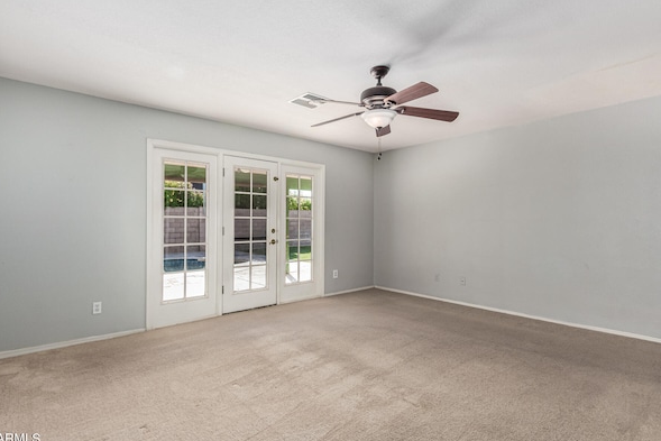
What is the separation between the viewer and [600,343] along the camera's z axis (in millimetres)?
3519

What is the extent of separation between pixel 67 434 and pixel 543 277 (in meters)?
4.89

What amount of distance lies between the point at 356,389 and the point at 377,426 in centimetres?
45

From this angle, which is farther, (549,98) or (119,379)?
(549,98)

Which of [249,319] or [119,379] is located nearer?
[119,379]

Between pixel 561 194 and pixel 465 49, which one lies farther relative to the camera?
pixel 561 194

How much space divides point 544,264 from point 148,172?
4.91 meters

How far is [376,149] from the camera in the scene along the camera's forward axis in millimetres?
6065

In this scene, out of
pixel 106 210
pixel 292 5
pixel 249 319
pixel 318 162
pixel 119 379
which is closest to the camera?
pixel 292 5

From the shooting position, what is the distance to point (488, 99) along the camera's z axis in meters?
3.64

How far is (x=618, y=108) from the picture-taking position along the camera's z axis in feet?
12.5

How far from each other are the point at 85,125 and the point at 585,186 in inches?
218

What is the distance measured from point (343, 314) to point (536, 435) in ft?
8.85

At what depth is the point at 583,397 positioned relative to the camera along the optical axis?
242 centimetres

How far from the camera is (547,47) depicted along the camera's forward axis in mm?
2563

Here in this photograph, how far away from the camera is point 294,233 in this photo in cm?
524

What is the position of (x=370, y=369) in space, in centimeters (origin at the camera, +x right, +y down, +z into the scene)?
(33, 124, 283)

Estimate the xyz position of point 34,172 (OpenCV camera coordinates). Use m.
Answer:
(-2.78, -0.45, 3.09)

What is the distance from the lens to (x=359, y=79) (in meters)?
3.08

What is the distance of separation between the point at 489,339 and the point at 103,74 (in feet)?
14.8

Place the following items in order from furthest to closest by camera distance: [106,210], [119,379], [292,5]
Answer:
1. [106,210]
2. [119,379]
3. [292,5]

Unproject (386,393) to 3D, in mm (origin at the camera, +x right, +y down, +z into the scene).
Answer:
(398, 1237, 2440)

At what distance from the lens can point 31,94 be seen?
309 centimetres
